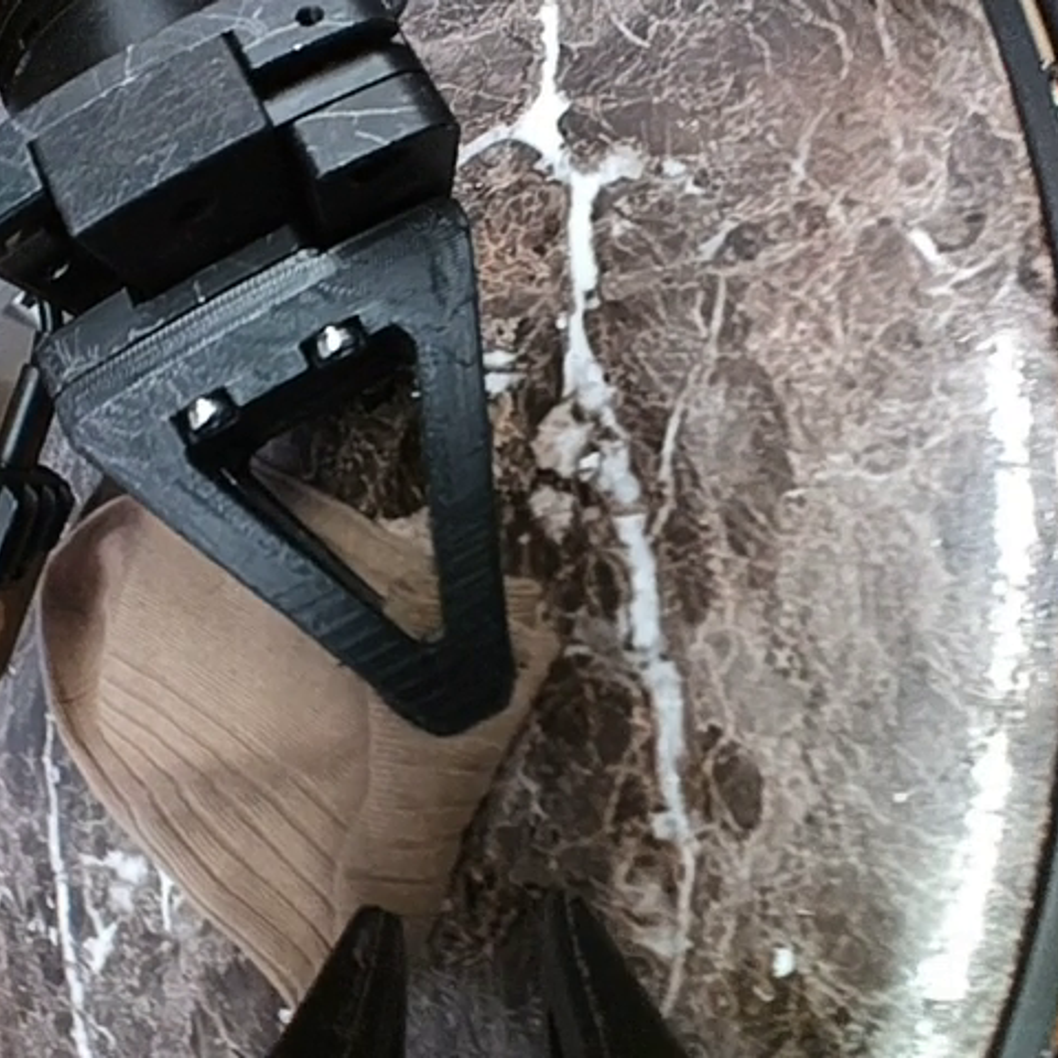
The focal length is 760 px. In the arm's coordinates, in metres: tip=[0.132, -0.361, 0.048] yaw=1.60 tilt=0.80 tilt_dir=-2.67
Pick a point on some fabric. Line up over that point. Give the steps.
Fabric: at (289, 803)
Spot straight below the gripper: (559, 877)
Gap right in the picture ≈ -0.051 m
Gap up in the picture ≈ 0.013 m
Picture right, in the arm's axes = (cos(yaw), sin(yaw)) = (cos(1.60), sin(1.60)) = (-0.029, 1.000)
Picture up, in the arm's axes = (-sin(yaw), cos(yaw)) = (-1.000, -0.029)
Move = gap right × picture right + gap up × picture up = -0.051 × (-0.029, 1.000) + 0.013 × (-1.000, -0.029) = (-0.012, -0.051) m
New position = tip + move = (0.132, -0.361) + (-0.012, -0.051) = (0.120, -0.412) m
Length of the move = √((-0.012)² + (-0.051)²) = 0.052 m
Already lined up (within 0.02 m)? 0.052 ≥ 0.02, so no
